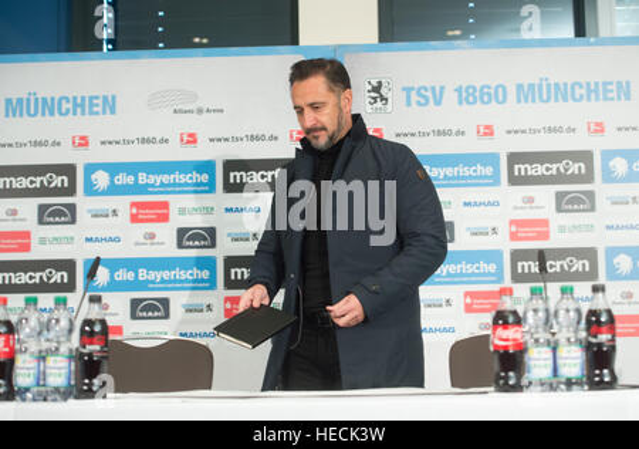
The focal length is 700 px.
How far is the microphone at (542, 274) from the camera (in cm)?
181.3
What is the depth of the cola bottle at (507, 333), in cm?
169.3
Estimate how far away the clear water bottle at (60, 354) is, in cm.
162.1
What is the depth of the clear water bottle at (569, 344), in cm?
157.6
